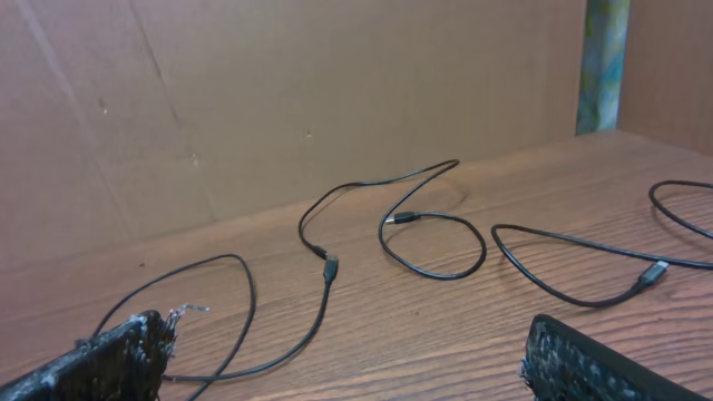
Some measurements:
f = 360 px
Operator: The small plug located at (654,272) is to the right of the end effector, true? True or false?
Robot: True
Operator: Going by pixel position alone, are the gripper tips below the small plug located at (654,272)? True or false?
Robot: True.
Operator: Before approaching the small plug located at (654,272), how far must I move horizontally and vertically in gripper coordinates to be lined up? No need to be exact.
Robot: Right 27 cm, down 12 cm.
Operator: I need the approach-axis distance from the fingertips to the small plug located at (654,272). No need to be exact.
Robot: 19 cm.
